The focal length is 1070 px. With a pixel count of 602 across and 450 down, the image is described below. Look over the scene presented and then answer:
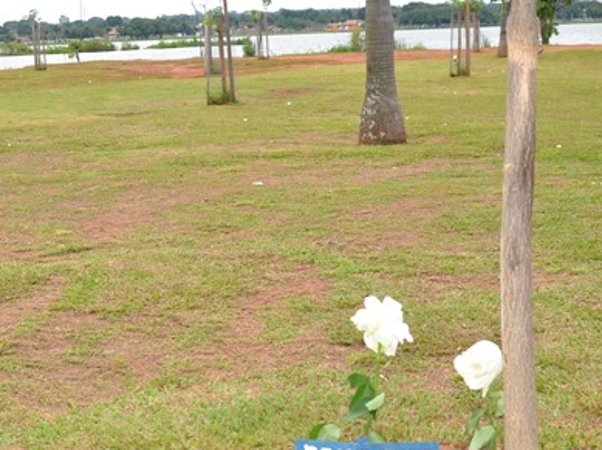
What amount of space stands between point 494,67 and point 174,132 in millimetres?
19006

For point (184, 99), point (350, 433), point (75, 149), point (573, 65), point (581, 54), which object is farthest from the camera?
point (581, 54)

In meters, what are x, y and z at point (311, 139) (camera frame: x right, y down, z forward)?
(0.15, -1.16, 14.50)

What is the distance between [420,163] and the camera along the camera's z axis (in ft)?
38.7

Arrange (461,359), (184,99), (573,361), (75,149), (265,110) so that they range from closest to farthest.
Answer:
1. (461,359)
2. (573,361)
3. (75,149)
4. (265,110)
5. (184,99)

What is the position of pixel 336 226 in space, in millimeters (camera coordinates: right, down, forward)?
(273, 11, 8228)

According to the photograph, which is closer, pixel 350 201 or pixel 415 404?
pixel 415 404

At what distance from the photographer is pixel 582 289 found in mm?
6156

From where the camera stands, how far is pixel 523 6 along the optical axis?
9.31 ft

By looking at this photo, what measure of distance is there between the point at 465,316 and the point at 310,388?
1.38 m

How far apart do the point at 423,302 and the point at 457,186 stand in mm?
4196

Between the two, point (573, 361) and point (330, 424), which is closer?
point (330, 424)

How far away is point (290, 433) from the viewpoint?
13.6 ft

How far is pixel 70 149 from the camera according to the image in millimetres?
13954

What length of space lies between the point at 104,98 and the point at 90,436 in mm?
20501

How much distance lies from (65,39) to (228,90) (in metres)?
48.9

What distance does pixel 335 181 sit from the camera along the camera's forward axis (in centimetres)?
1058

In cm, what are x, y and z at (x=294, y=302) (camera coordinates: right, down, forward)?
(-4, 44, 603)

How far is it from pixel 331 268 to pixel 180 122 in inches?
431

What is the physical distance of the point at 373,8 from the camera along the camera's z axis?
13709mm

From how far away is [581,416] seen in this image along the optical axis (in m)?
4.31

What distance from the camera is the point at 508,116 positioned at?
2919 millimetres

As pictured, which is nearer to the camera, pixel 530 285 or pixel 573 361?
pixel 530 285
